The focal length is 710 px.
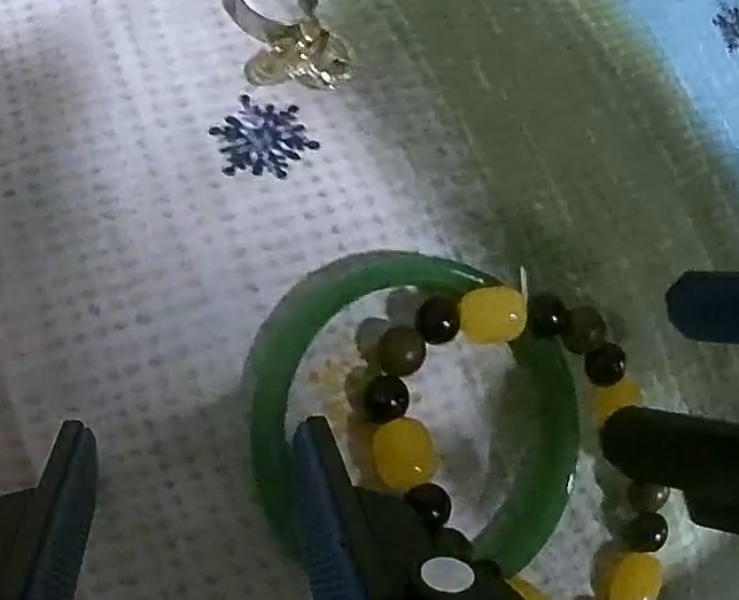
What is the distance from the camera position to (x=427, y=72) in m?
0.17

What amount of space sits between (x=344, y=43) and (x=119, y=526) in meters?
0.12

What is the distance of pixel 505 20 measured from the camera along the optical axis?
188 millimetres

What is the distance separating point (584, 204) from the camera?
178 mm

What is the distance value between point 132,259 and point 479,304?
0.236 feet

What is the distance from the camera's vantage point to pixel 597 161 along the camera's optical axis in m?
0.18

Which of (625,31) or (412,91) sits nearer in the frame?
(412,91)

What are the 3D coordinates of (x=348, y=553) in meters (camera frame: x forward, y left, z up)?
(0.088, 0.002, -0.033)

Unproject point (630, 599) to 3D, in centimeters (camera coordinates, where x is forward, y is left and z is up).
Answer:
(14.5, -6.4, -6.7)

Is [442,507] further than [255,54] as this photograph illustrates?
No

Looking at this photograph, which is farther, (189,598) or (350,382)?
(350,382)

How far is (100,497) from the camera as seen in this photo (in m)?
0.12

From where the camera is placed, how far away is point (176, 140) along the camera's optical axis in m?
0.15

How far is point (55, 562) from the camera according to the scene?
0.267ft

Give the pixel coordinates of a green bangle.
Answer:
[394, 274]

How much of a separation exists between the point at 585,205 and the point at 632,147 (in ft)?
0.10

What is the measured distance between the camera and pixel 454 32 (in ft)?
0.59

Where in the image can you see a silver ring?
(239, 2)

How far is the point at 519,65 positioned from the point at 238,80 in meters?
0.08
